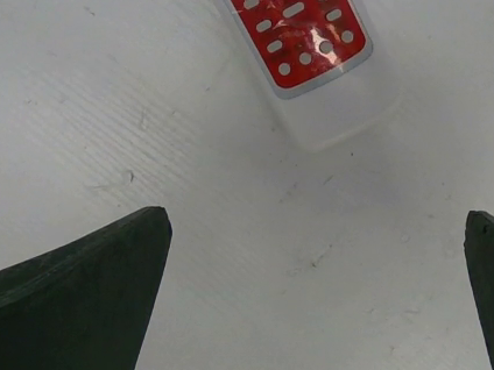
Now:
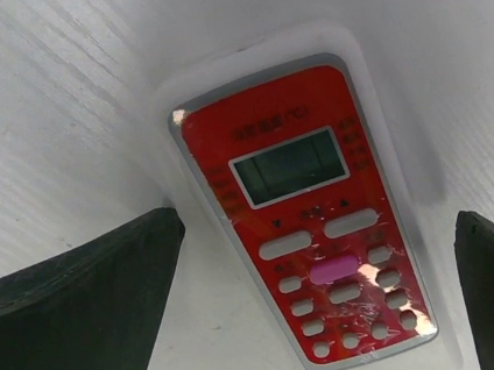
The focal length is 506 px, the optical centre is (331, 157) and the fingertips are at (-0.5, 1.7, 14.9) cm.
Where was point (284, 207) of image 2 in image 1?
out of view
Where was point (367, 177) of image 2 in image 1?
out of view
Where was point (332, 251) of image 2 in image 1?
out of view
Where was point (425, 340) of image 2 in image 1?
[364, 57]
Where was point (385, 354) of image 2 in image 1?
[335, 74]
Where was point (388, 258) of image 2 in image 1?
out of view
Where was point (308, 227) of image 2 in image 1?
out of view
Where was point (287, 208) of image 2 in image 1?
out of view
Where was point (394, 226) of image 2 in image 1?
out of view
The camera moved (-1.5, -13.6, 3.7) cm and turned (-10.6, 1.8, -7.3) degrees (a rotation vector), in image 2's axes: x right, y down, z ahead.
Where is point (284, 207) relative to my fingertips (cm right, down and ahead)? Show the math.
Same point in image 1: out of view, so can't triangulate
Estimated depth ≈ 13.3 cm
Right of the camera = (x - centre x) × depth / focal length = (284 - 331) × 13.3 / 506 = -1.2 cm
Down from the camera = (y - centre y) × depth / focal length = (207 - 157) × 13.3 / 506 = 1.3 cm
Offset = (right, down, depth) - fingertips = (-1.2, 1.3, 13.3) - (-0.5, 1.7, 14.9) = (-0.7, -0.4, -1.6) cm
Is that point where the fingertips would close? maybe
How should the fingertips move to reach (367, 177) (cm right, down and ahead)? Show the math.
Same point in image 1: out of view, so can't triangulate
Estimated depth ≈ 13.2 cm
Right of the camera = (x - centre x) × depth / focal length = (367 - 331) × 13.2 / 506 = 0.9 cm
Down from the camera = (y - centre y) × depth / focal length = (177 - 157) × 13.2 / 506 = 0.5 cm
Offset = (right, down, depth) - fingertips = (0.9, 0.5, 13.2) - (-0.5, 1.7, 14.9) = (1.4, -1.2, -1.7) cm
Is that point where the fingertips would close? no
